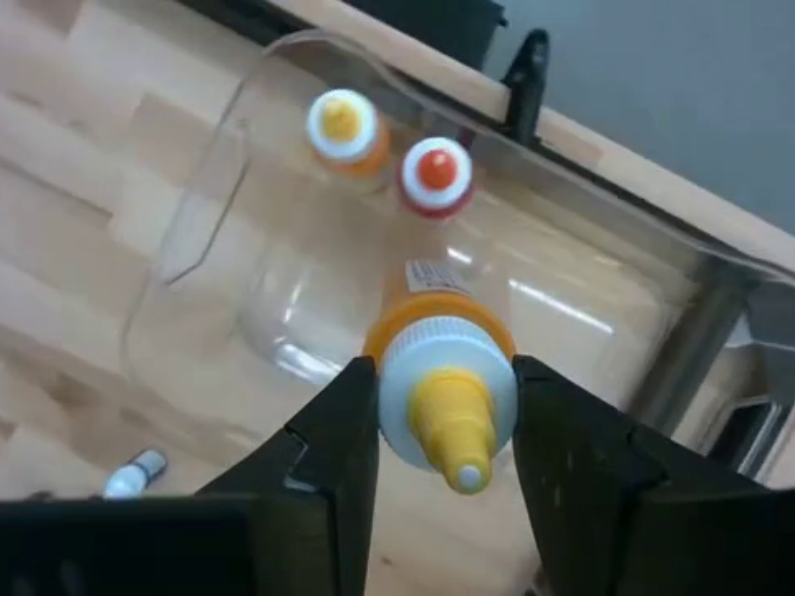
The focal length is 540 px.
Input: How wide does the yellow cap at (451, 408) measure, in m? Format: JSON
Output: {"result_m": 0.013}
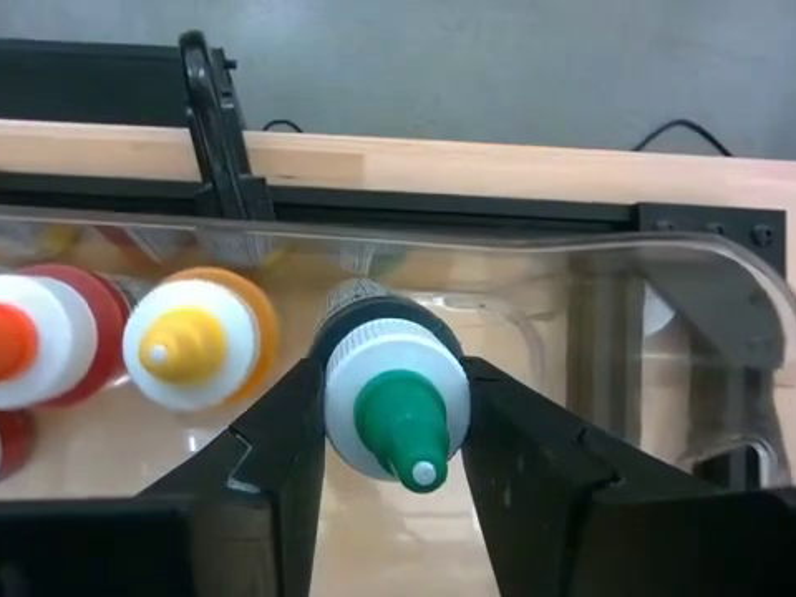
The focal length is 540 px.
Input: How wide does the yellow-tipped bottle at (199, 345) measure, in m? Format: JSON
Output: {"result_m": 0.034}
